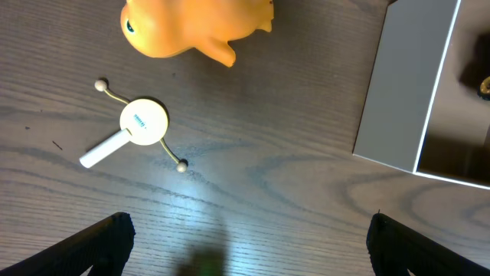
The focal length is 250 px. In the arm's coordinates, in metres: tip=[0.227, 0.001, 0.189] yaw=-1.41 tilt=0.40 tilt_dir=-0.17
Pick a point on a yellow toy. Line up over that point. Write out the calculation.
Yellow toy: pixel (169, 26)
Going straight down, the gripper lands at: (222, 153)
Gap right in the image ~ -0.048 m
Gap up in the image ~ 0.120 m
Image right, in the arm's axes = (cos(yaw), sin(yaw)) = (cos(-1.41), sin(-1.41)) = (0.160, -0.987)
Image up, in the arm's axes = (-sin(yaw), cos(yaw)) = (0.987, 0.160)
Move = gap right * image right + gap up * image up = -0.048 * (0.160, -0.987) + 0.120 * (0.987, 0.160) = (0.111, 0.067) m
Target = tip + move = (0.227, 0.001) + (0.111, 0.067) = (0.338, 0.068) m
Length of the move = sqrt(0.111**2 + 0.067**2) = 0.130 m
Lined up to begin with (within 0.02 m)? 0.130 >= 0.02, so no
